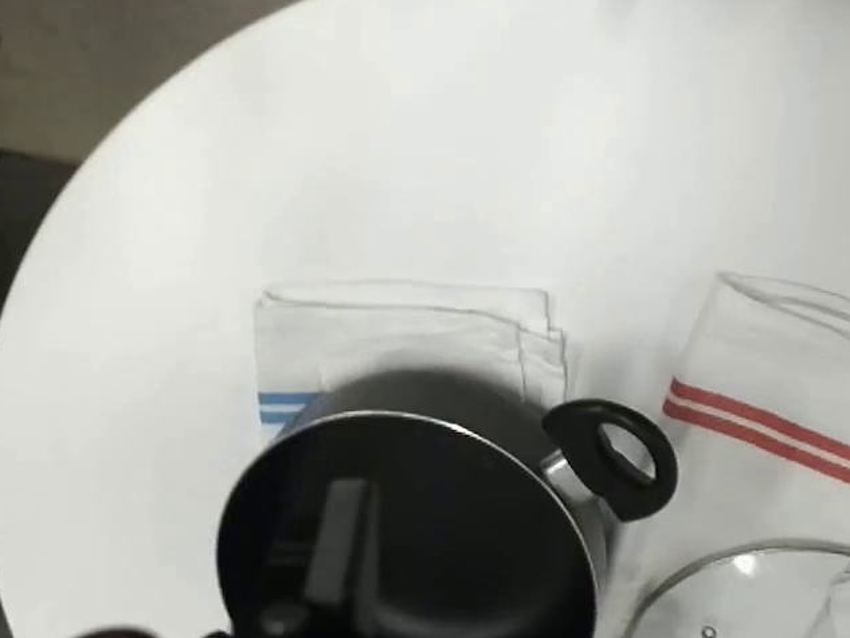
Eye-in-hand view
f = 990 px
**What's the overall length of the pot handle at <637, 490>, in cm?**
My estimate is 7.8 centimeters.

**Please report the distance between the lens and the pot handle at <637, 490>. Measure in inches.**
Looks like 21.3 inches.

